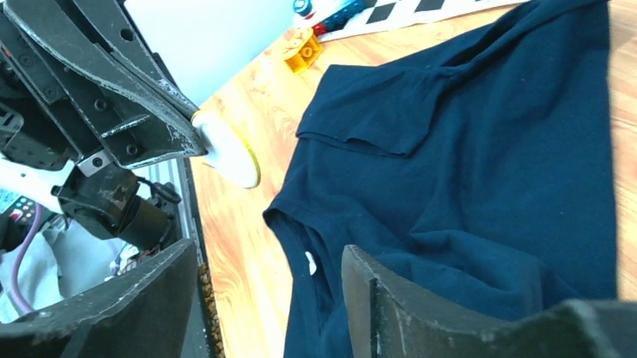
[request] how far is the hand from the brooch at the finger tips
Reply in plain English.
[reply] It's 4.6 cm.
